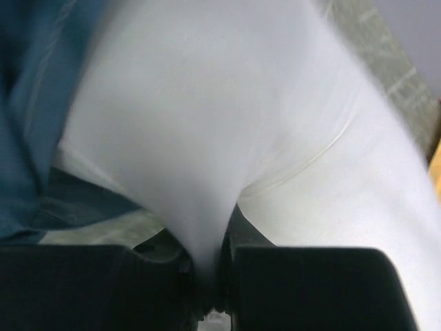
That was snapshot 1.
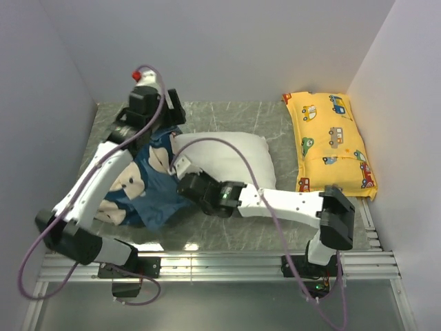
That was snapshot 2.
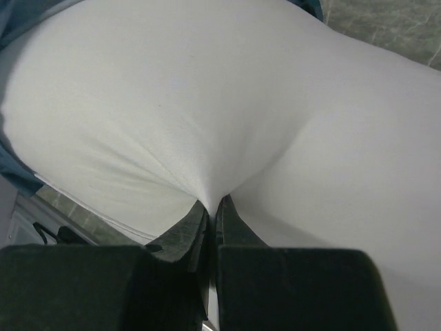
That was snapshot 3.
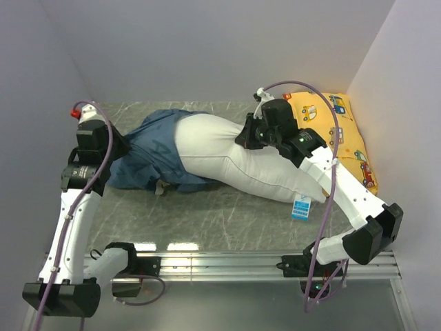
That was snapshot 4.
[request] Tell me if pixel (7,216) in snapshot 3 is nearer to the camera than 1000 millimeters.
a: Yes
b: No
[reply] a
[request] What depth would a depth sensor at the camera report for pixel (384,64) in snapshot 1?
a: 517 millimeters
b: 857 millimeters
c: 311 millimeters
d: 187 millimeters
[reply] a
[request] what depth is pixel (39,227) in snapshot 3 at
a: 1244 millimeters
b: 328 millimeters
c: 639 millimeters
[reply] c
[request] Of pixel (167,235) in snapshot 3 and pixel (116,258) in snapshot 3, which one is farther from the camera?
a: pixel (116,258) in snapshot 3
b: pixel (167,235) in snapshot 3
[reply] b
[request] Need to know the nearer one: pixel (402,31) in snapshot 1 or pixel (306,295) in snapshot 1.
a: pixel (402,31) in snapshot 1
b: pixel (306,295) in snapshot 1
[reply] b
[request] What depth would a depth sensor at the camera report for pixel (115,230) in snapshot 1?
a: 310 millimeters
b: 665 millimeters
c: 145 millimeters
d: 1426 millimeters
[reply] a
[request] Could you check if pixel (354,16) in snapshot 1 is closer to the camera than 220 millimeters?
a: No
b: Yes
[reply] a
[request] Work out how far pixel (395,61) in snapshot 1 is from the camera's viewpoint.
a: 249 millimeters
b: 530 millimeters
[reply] b
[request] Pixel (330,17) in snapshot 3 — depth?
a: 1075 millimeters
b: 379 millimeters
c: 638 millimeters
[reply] b
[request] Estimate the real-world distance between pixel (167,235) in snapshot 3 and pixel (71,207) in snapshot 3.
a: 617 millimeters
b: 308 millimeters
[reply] a
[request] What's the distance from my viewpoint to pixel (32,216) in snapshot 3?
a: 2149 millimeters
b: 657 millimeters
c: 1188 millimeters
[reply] b
